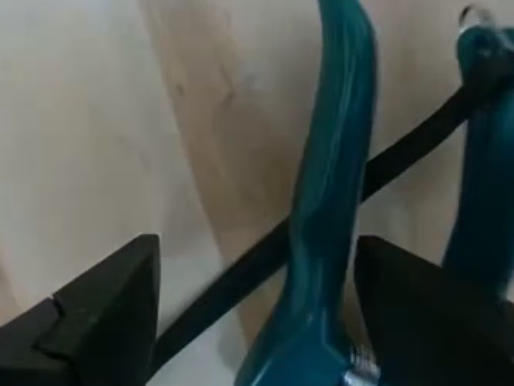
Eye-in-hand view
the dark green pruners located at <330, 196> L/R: Right
